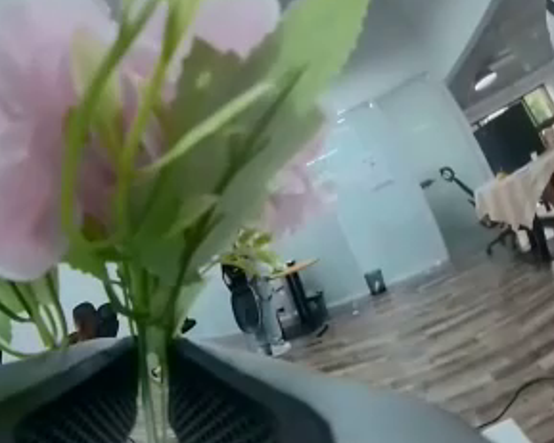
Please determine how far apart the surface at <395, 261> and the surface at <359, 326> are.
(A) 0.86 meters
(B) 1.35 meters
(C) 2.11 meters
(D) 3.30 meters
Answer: B
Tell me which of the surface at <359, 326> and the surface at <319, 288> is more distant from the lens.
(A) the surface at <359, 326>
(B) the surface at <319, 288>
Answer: B
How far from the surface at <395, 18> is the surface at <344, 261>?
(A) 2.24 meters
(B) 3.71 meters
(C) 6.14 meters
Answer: B
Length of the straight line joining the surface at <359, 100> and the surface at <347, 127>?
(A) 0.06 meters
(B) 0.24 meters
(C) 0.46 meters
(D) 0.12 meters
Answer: C
